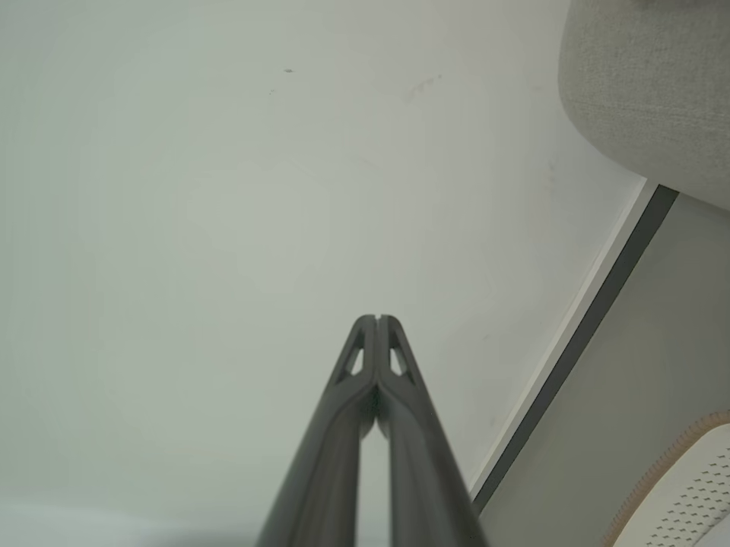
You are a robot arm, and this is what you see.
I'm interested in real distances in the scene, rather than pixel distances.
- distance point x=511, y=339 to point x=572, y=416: 202 mm
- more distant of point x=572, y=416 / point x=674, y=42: point x=572, y=416
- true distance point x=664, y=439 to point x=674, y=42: 512 mm
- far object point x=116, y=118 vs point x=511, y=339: point x=511, y=339
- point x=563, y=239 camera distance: 572 mm
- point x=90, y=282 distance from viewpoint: 598 mm
